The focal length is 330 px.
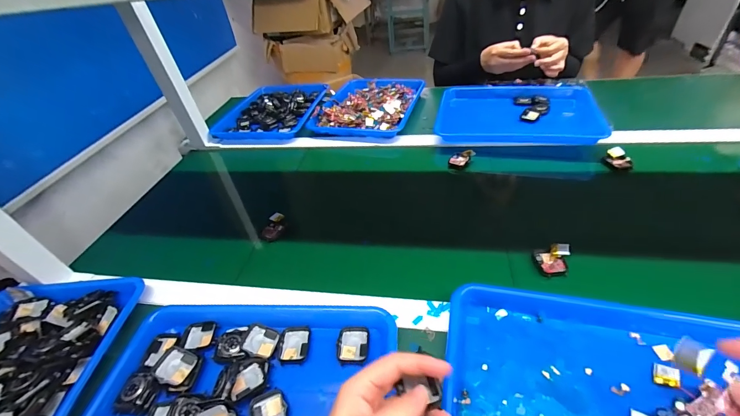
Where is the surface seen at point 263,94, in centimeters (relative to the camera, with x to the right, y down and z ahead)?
(-32.4, -34.6, 99.5)

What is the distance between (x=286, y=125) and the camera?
848 millimetres

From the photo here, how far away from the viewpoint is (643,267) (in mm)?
550

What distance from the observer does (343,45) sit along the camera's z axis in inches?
72.57

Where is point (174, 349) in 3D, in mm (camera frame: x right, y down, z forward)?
(-239, 172, 399)

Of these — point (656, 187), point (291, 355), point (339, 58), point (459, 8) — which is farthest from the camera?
point (339, 58)

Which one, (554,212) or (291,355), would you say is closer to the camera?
(291,355)

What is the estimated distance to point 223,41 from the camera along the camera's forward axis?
5.511ft

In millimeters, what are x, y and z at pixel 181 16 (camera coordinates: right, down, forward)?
(-797, -811, 1385)

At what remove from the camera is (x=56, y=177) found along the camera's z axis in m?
0.98

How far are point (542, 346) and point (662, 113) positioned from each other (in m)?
0.91

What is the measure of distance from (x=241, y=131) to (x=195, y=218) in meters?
0.27

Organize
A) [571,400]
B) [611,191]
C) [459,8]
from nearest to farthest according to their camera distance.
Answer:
[571,400]
[459,8]
[611,191]

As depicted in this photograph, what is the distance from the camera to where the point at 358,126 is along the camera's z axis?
2.553 feet

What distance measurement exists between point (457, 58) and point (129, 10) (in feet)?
2.59

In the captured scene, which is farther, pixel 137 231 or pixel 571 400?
pixel 137 231

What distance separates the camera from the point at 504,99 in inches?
30.62

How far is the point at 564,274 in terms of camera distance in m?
0.44

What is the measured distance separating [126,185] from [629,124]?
178.4cm

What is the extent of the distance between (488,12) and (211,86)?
1.40 m

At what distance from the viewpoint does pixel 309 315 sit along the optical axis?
422 mm

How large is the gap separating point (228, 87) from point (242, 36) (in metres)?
0.39
